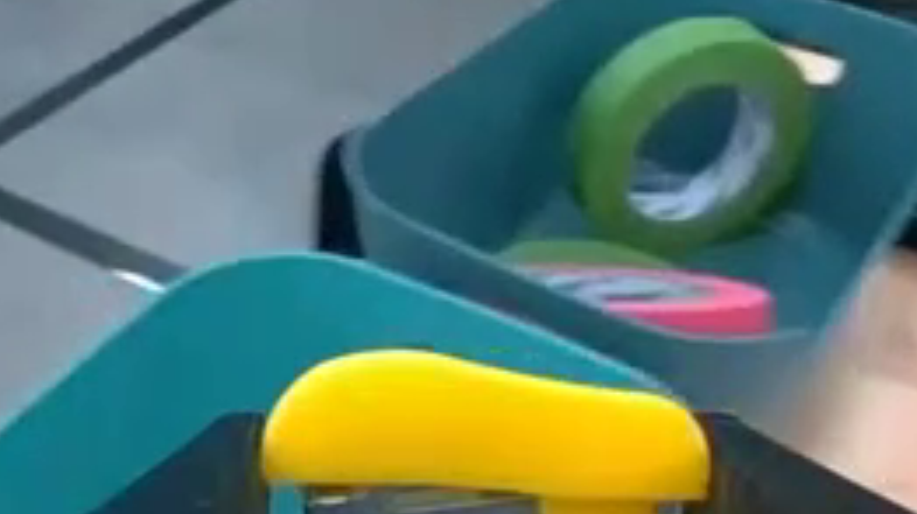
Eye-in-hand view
For the sentence 'the green tape roll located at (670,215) is ___ than the yellow stapler', which word would give a correct statement, bigger or smaller?
Bigger.
If I crop a thin strip at a time from the right side, which of the yellow stapler or the green tape roll stays in the picture longer?
The yellow stapler.
If a list named the yellow stapler as the compact one and the green tape roll as the bulky one, would the list contain an error?
No.
Which would a vertical shutter slit moving right-to-left across the frame expose last, the green tape roll or the yellow stapler?
The yellow stapler.
Using a heat-style depth colormap where near is light and far is dark, would the yellow stapler or the green tape roll be the darker patch? Answer the yellow stapler or the green tape roll.
The green tape roll.
